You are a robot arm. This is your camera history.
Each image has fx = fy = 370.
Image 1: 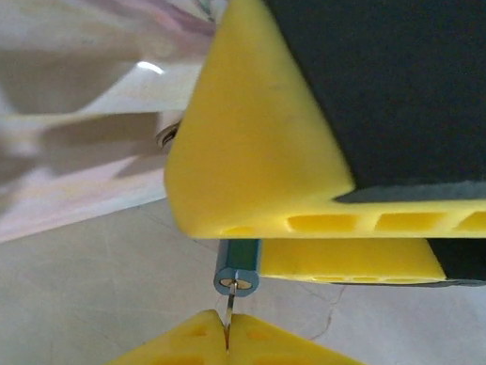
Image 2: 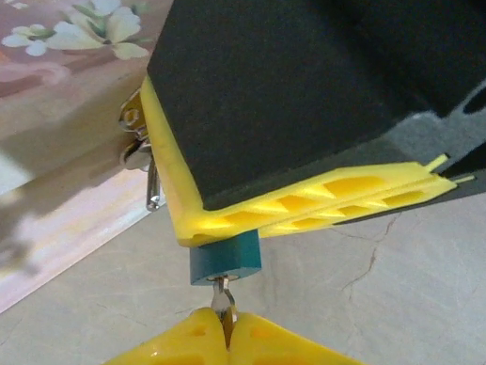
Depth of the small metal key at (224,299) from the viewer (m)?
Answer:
0.089 metres
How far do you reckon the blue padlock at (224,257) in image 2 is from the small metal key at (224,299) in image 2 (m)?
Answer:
0.013 metres
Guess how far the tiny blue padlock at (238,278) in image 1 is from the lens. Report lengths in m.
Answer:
0.090 metres
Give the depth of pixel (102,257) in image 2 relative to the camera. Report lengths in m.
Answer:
0.153 metres
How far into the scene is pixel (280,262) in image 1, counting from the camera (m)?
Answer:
0.119 metres
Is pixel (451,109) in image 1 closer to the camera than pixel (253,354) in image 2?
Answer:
Yep
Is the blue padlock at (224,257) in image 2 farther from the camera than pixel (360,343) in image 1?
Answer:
Nope
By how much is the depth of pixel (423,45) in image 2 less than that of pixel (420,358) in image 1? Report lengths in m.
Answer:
0.175 metres
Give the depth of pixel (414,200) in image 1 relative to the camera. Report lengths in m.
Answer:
0.040 metres
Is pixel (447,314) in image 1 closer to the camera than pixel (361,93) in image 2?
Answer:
Nope
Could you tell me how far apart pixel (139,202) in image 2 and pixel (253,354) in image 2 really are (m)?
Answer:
0.098 metres
